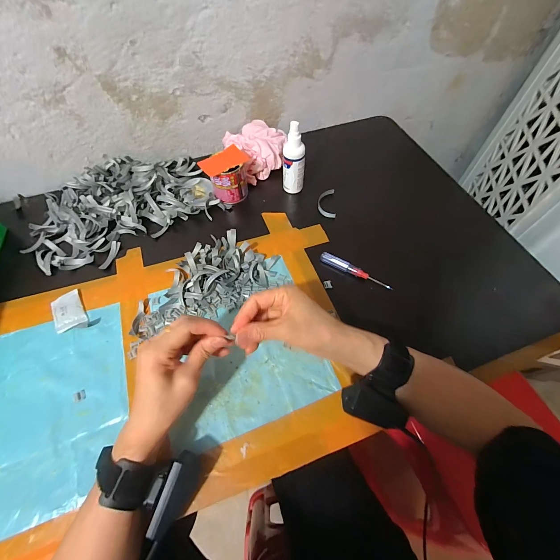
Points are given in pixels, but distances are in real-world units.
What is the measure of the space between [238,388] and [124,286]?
9.71 inches

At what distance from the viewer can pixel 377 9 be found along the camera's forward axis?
493mm

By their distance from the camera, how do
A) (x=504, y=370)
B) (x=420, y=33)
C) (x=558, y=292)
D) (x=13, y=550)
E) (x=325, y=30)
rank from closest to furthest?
(x=13, y=550) < (x=504, y=370) < (x=558, y=292) < (x=325, y=30) < (x=420, y=33)

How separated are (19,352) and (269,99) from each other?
61.1cm

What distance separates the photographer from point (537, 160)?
574 mm

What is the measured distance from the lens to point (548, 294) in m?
0.43

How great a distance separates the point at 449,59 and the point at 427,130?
18.4cm

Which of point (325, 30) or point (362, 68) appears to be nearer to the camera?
point (325, 30)

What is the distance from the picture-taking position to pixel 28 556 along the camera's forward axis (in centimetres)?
27.5

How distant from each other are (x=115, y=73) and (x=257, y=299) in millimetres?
453

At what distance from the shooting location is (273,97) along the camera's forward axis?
55.7 centimetres

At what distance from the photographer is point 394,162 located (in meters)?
0.66

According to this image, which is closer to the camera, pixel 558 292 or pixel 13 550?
pixel 13 550

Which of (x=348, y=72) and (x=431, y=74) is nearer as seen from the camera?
(x=348, y=72)

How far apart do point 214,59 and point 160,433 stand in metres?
0.57

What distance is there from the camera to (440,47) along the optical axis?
598mm

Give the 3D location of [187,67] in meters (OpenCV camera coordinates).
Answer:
(-0.160, -0.367, 0.469)

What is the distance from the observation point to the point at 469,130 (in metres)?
0.83

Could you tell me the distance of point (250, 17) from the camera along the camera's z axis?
0.44 metres

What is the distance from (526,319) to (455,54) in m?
0.60

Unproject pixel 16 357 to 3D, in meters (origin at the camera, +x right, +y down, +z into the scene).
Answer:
(-0.366, 0.107, 0.376)

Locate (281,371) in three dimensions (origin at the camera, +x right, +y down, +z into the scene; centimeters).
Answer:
(0.1, 12.3, 36.4)

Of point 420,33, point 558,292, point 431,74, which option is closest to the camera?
point 558,292
